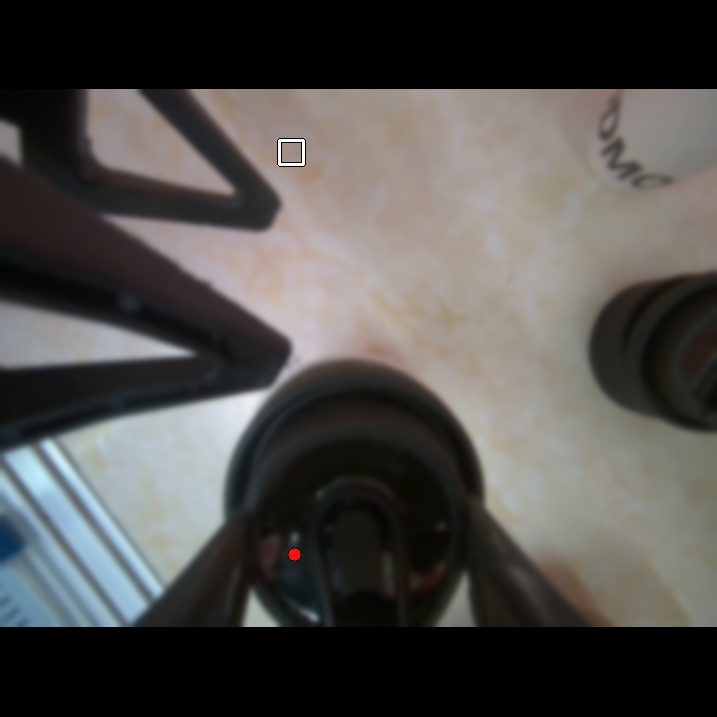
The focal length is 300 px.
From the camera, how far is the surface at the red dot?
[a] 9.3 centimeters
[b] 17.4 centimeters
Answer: a
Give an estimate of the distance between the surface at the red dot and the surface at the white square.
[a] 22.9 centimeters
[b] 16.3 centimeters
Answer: a
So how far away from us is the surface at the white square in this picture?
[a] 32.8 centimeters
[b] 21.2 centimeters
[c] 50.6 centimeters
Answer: b
